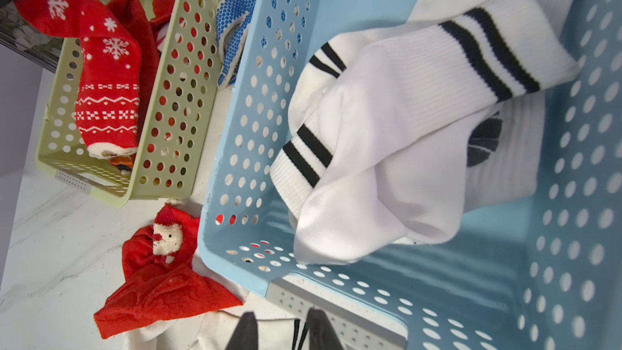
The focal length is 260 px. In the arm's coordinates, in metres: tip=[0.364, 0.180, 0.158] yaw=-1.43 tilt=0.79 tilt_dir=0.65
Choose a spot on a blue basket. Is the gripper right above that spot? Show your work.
Blue basket: pixel (508, 303)
Spot straight below the gripper: (345, 282)
Gap right in the picture ≈ 0.097 m
Gap up in the picture ≈ -0.011 m
Picture right, in the arm's axes = (cos(yaw), sin(yaw)) = (cos(-1.43), sin(-1.43)) = (0.140, -0.990)
Picture up, in the arm's axes = (-sin(yaw), cos(yaw)) = (0.990, 0.140)
Move = gap right × picture right + gap up × picture up = 0.097 × (0.140, -0.990) + (-0.011) × (0.990, 0.140) = (0.003, -0.098) m
New position = tip + move = (0.364, 0.180) + (0.003, -0.098) = (0.367, 0.082) m
Distance to move = √(0.003² + (-0.098)²) = 0.098 m
Lined up (within 0.02 m)? 0.098 ≥ 0.02, so no
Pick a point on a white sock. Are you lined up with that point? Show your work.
White sock: pixel (433, 86)
Spot straight below the gripper: (345, 282)
Gap right in the picture ≈ 0.064 m
Gap up in the picture ≈ 0.115 m
Picture right, in the arm's axes = (cos(yaw), sin(yaw)) = (cos(-1.43), sin(-1.43)) = (0.140, -0.990)
Picture up, in the arm's axes = (-sin(yaw), cos(yaw)) = (0.990, 0.140)
Move = gap right × picture right + gap up × picture up = 0.064 × (0.140, -0.990) + 0.115 × (0.990, 0.140) = (0.123, -0.047) m
New position = tip + move = (0.364, 0.180) + (0.123, -0.047) = (0.487, 0.133) m
Distance to move = √(0.123² + (-0.047)²) = 0.132 m
Lined up (within 0.02 m)? 0.132 ≥ 0.02, so no
